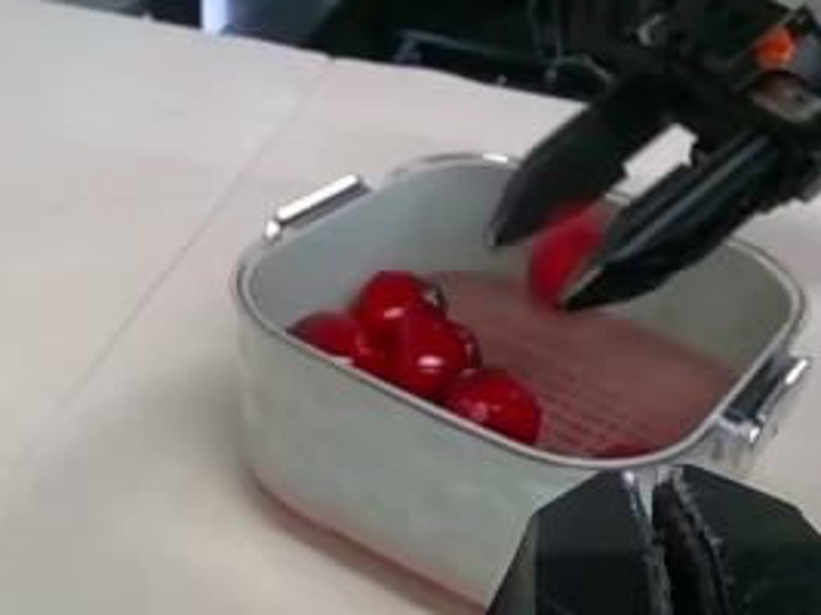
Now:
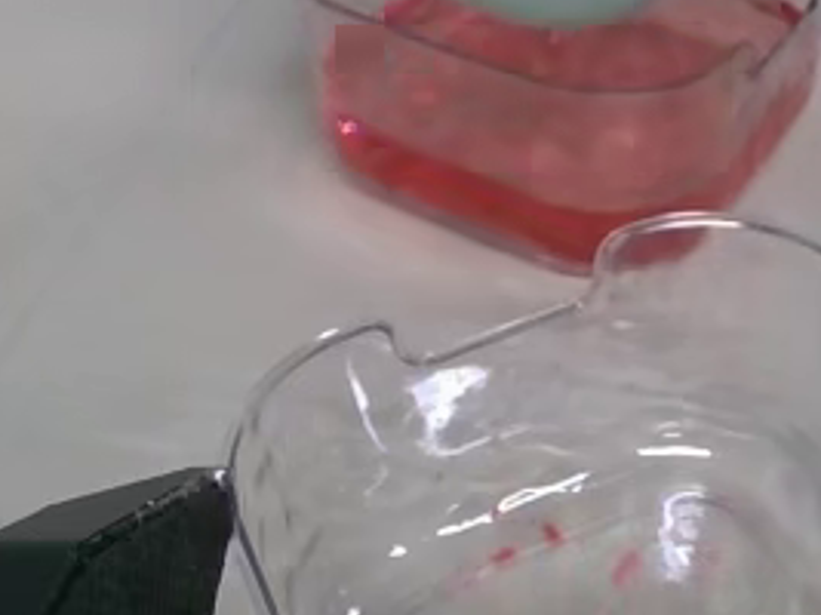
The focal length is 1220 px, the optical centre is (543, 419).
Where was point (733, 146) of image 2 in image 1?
hidden
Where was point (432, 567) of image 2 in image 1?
out of view
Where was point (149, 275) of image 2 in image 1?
out of view
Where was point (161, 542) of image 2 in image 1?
on the gripper
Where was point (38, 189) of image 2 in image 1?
out of view
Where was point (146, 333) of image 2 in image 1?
out of view
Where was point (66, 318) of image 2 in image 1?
out of view
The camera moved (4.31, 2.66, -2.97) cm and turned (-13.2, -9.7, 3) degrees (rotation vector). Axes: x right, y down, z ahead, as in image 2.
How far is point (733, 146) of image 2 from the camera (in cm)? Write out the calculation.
In image 1: hidden, so can't triangulate
Estimated depth ~ 39.8 cm
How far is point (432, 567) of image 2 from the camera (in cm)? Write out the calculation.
In image 1: out of view, so can't triangulate
Estimated depth ~ 31.3 cm
